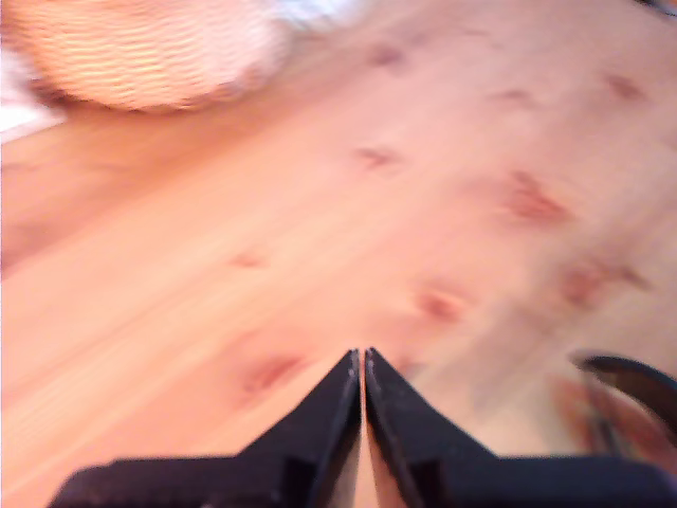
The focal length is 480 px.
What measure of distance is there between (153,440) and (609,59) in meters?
0.58

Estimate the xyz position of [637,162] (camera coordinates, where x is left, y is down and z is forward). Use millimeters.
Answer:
(-257, -86, 423)

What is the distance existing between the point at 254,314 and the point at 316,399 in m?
0.24

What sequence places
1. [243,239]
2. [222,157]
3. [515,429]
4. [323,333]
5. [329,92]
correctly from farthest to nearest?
[329,92], [222,157], [243,239], [323,333], [515,429]

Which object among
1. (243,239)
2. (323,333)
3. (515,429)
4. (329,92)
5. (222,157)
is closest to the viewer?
(515,429)

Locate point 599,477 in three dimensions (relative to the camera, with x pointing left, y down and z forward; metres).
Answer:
(-0.028, 0.024, 0.054)

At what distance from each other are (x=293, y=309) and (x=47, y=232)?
212 mm

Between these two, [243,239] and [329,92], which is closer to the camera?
[243,239]

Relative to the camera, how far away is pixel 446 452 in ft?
0.26

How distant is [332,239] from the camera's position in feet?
1.22

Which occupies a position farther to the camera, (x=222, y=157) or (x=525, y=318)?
(x=222, y=157)

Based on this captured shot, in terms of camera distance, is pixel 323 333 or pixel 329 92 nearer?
pixel 323 333

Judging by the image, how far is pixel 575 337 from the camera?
1.041 ft

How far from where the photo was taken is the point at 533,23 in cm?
58.3

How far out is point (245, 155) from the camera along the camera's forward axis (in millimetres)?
434

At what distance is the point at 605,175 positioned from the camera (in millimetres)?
415

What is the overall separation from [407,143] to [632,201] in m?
0.19

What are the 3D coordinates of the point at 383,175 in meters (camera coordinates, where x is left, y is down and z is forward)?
(-0.033, -0.073, 0.414)

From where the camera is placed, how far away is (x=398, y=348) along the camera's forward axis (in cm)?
31.3

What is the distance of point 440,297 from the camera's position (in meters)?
0.34

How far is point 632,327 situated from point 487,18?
0.44 m

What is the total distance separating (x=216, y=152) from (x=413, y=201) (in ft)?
0.60

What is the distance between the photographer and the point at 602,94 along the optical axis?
489 millimetres
